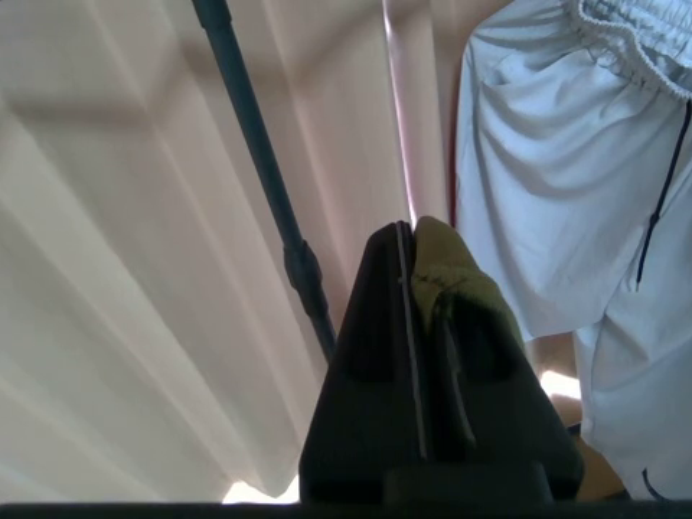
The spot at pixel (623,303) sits 58.2 cm from the camera.
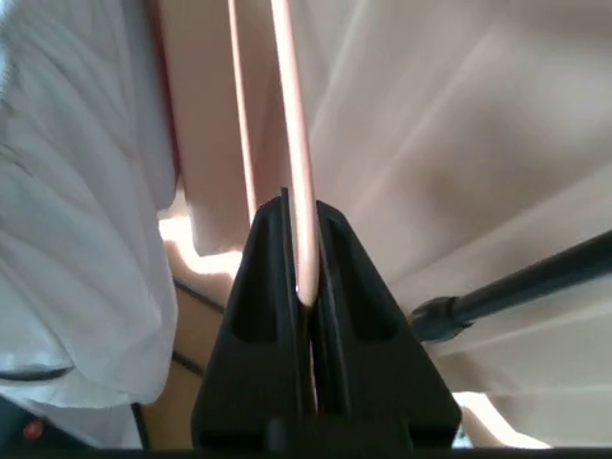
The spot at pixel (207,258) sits 111.0 cm from the camera.
